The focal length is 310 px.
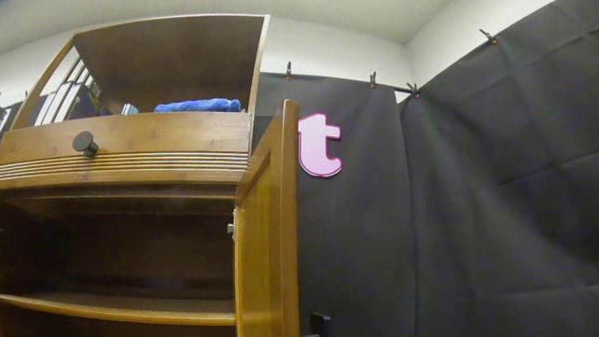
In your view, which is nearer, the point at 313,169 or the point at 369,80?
the point at 313,169

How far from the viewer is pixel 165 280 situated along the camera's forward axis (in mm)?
658

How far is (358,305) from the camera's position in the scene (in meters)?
0.96

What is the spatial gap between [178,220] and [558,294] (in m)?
1.01

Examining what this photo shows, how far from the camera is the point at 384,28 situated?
266.8cm

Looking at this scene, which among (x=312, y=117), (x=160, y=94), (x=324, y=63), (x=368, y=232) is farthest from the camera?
(x=324, y=63)

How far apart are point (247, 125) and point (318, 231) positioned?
2.173 feet

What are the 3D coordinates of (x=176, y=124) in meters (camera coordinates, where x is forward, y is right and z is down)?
(0.509, -0.220, -0.100)

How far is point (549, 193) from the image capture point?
0.60m

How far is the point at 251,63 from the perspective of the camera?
86.4 centimetres

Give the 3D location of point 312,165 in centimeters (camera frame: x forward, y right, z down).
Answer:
(117.4, 4.9, -1.3)

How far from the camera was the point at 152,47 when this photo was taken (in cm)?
76.7

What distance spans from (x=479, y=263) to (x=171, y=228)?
0.92 metres

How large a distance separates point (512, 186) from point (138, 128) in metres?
0.96

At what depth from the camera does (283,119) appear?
0.22m

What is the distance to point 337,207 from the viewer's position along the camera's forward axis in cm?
111.7

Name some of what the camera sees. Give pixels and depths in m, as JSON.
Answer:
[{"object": "blue cloth", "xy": [198, 105], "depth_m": 0.571}]

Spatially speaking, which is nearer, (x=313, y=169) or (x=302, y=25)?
(x=313, y=169)
